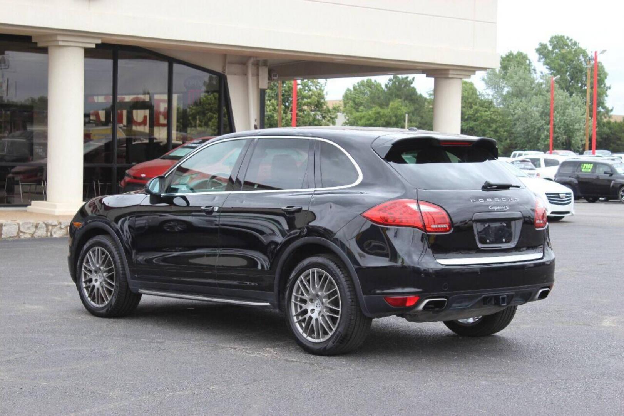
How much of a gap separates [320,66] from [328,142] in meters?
20.0

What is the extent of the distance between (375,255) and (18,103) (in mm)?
15784

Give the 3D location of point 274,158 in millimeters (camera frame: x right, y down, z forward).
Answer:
(-308, -408, 7668)

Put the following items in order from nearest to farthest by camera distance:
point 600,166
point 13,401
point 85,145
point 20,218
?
point 13,401 → point 20,218 → point 85,145 → point 600,166

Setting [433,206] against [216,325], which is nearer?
[433,206]

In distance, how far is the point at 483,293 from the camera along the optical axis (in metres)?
6.70

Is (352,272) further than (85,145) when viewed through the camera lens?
No

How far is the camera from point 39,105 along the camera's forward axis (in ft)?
68.1

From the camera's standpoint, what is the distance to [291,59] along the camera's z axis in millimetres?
24516

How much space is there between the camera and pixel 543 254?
7.16 metres

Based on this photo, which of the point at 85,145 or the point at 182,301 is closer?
the point at 182,301

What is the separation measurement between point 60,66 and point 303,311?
1246 centimetres

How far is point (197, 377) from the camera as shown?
631 cm

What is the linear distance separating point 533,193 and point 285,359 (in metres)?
2.36

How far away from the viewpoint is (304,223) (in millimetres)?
7074

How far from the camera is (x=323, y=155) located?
735 centimetres

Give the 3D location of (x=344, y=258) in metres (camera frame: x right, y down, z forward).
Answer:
(0.24, 0.37, 6.77)

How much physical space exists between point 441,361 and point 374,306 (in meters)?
0.74

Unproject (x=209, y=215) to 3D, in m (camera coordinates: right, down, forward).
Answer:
(-0.87, 0.07, 7.82)

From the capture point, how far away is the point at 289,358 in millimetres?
6949

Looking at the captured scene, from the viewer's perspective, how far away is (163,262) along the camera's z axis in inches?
322

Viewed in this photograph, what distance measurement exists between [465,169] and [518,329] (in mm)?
1940

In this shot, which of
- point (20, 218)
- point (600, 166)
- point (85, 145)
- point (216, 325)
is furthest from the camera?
point (600, 166)
